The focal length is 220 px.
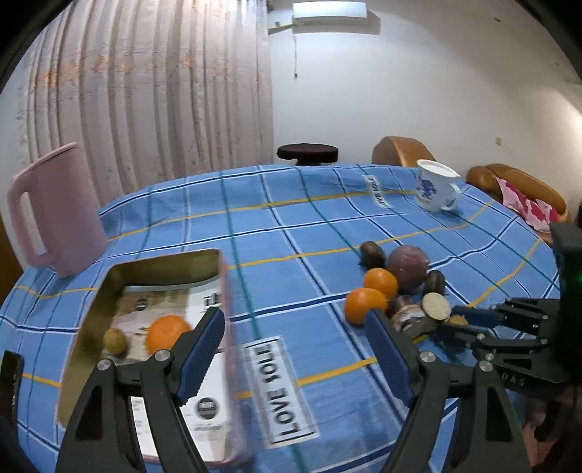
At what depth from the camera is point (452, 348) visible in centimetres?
15.3

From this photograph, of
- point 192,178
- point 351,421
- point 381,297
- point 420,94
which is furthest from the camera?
point 420,94

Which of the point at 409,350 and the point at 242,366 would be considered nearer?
the point at 409,350

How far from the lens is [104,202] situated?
75.4cm

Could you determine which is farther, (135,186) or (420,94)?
(420,94)

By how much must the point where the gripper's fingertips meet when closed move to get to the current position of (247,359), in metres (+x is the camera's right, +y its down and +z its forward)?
(-0.038, 0.057, 0.039)

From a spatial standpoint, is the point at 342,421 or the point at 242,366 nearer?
the point at 342,421

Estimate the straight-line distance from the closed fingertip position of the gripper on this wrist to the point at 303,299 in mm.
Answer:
99

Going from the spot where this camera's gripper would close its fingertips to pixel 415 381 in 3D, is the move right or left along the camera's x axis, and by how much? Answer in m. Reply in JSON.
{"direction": "right", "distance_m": 0.044}

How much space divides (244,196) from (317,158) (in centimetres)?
181.6

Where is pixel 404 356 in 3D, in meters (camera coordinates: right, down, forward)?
(0.043, 0.041, 0.072)

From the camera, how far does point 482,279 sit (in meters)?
0.23

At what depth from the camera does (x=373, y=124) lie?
211.7 cm

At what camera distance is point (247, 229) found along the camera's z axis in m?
0.35

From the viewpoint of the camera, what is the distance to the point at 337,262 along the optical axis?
27.8 cm

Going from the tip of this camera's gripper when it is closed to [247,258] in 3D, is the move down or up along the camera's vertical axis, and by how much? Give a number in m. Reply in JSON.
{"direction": "up", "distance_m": 0.024}

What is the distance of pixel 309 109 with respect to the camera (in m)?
2.20

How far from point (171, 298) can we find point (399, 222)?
37.7cm

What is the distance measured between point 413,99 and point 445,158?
78.2cm

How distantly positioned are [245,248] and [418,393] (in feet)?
0.91

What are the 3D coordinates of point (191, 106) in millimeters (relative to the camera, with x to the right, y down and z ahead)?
(-641, -906, 1087)

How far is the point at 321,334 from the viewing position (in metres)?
0.19

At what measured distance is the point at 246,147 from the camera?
6.447ft

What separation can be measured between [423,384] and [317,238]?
10.86 inches

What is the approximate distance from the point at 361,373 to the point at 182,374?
0.14 meters

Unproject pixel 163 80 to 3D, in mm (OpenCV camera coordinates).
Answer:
(-745, -981, 838)

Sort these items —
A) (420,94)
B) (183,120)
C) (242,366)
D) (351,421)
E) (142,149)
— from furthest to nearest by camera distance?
(420,94), (183,120), (142,149), (242,366), (351,421)
